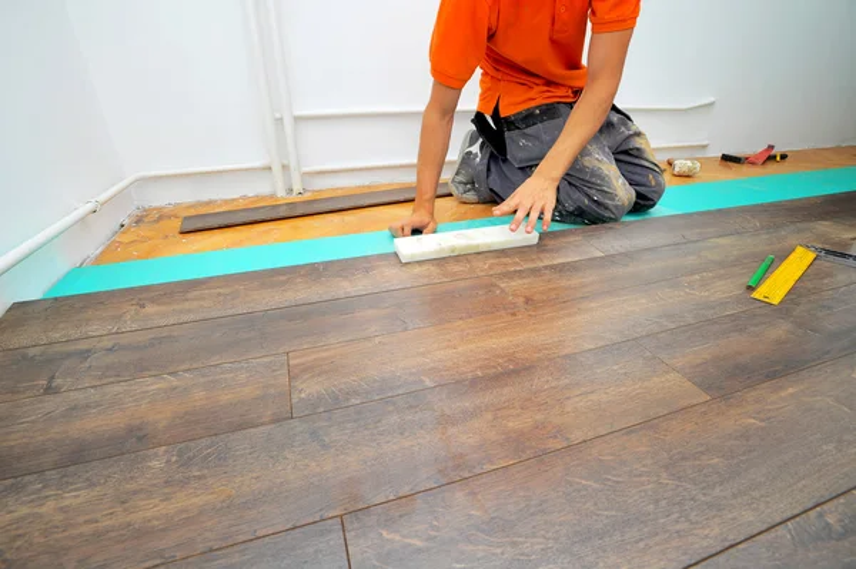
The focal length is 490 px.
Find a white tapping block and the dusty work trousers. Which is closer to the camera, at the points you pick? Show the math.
White tapping block: pixel (461, 243), depth ≈ 115.6 cm
Dusty work trousers: pixel (589, 174), depth ≈ 142.0 cm
Compare the depths: 115.6 < 142.0
Closer to the camera: white tapping block
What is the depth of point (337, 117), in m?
1.871
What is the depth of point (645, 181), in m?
1.540
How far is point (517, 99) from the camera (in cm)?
147.1
